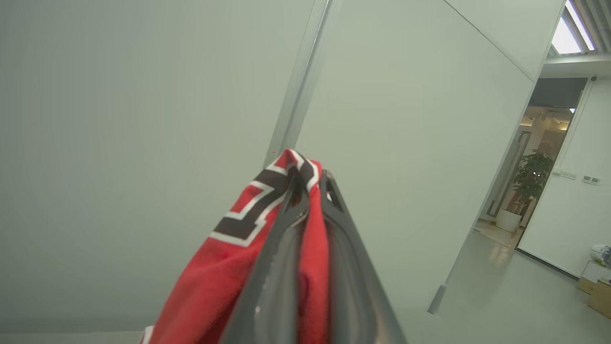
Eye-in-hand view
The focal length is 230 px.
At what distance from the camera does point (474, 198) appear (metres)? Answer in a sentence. It's roughly 1.01 m from the lens.
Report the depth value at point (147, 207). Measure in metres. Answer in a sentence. The camera is 0.53 m from point (147, 207).
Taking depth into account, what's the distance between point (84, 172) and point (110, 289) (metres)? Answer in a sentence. That's roughly 0.29 m.
